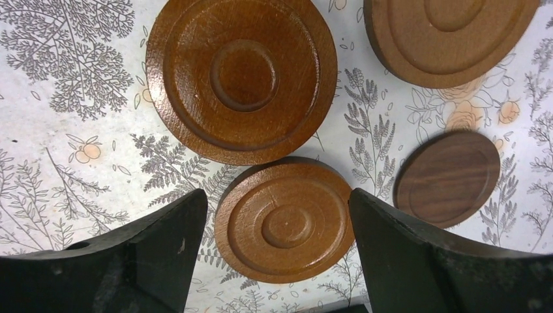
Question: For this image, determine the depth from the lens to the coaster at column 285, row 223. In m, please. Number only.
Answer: 0.21

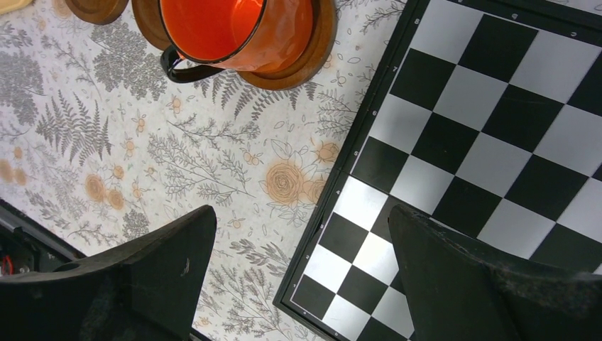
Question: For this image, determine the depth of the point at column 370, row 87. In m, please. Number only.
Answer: 0.24

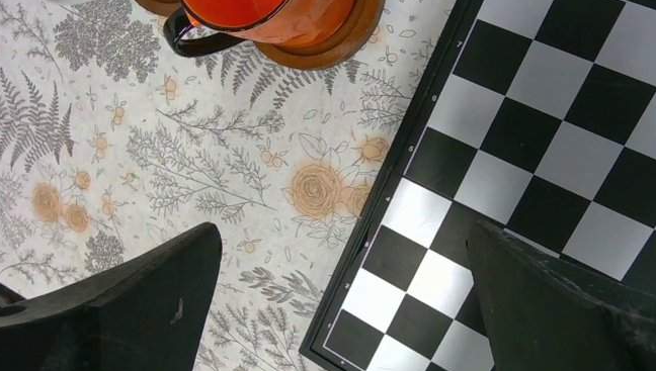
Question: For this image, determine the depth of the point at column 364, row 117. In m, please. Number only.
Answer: 0.31

